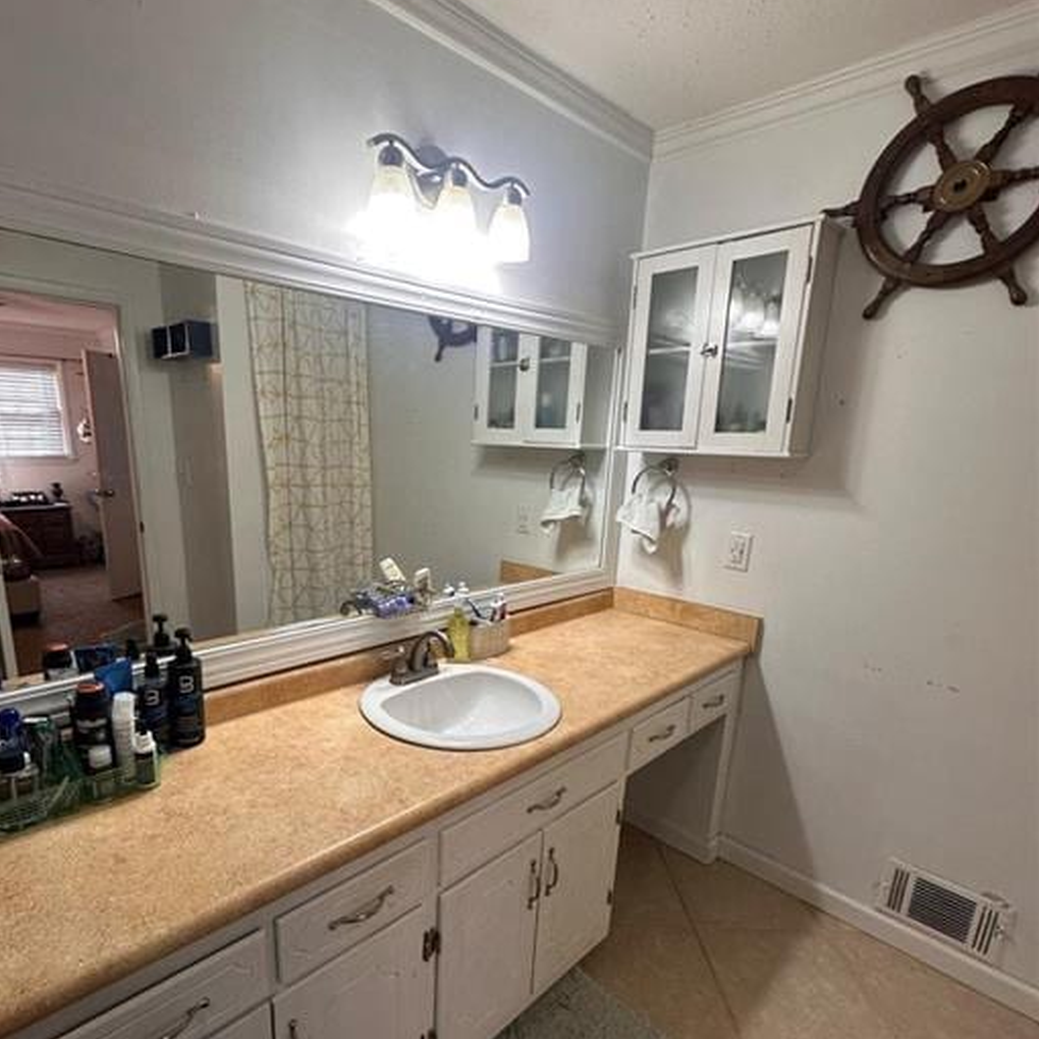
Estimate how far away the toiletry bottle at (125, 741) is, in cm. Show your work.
Opposite edges: (123, 692), (123, 780)
Real size ≈ 14.6 cm
Size in pixels = 780 - 692 = 88 px
Focal length ≈ 630 px
Depth = focal length * real size / size in pixels = 630 * 14.6 / 88 = 104.5 cm
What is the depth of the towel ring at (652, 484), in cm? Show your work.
Opposite edges: (662, 456), (662, 515)
Real size ≈ 19.5 cm
Size in pixels = 515 - 456 = 59 px
Depth = focal length * real size / size in pixels = 630 * 19.5 / 59 = 208.2 cm
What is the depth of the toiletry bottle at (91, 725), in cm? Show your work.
Opposite edges: (87, 678), (94, 773)
Real size ≈ 15.6 cm
Size in pixels = sqrt((94 - 87)^2 + (773 - 678)^2) = 95 px
Depth = focal length * real size / size in pixels = 630 * 15.6 / 95 = 103.5 cm
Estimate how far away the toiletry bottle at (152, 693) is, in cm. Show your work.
Opposite edges: (151, 650), (158, 749)
Real size ≈ 18.6 cm
Size in pixels = sqrt((158 - 151)^2 + (749 - 650)^2) = 99 px
Depth = focal length * real size / size in pixels = 630 * 18.6 / 99 = 118.4 cm
